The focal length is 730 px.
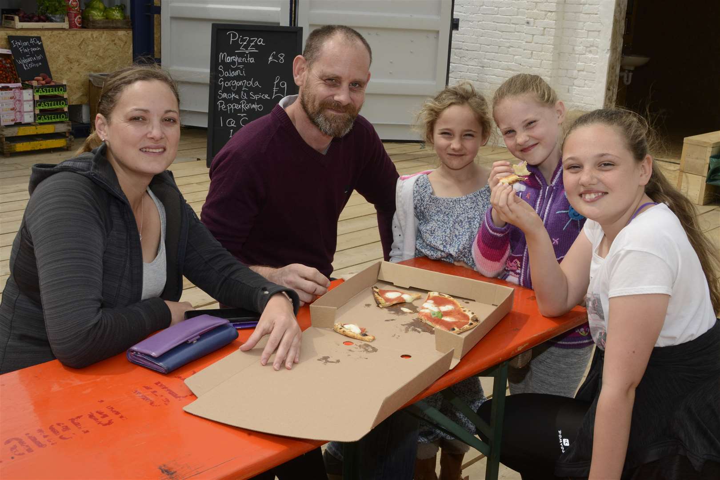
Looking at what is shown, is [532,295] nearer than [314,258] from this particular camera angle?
Yes

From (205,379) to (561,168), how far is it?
1420 mm

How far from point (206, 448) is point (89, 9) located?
7.34 metres

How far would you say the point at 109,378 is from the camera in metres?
1.64

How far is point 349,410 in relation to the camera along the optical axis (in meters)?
1.49

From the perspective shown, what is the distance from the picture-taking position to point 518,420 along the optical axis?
209 centimetres

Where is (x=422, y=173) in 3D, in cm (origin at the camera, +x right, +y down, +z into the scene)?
(24, -25, 275)

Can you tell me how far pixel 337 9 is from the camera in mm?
7160

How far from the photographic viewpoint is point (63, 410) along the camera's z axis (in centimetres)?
150

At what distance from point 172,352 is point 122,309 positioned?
178 mm

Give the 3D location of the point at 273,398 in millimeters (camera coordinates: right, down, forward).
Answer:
(-181, 330, 1534)

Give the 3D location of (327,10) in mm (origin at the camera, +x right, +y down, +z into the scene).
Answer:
(-313, -2194, 7031)

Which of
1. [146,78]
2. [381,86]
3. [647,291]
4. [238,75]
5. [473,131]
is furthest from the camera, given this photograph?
[381,86]

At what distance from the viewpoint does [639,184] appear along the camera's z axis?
188 centimetres

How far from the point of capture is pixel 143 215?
2086 millimetres

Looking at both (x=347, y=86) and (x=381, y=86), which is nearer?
(x=347, y=86)

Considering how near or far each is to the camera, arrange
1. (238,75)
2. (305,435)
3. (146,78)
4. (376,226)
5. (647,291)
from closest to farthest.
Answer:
(305,435) < (647,291) < (146,78) < (376,226) < (238,75)

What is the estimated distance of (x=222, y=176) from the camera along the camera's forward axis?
101 inches

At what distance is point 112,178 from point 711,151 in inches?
215

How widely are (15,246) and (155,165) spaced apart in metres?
0.41

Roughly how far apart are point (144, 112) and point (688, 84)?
10728 mm

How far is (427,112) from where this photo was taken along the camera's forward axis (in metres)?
2.65

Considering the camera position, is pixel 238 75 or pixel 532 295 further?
pixel 238 75
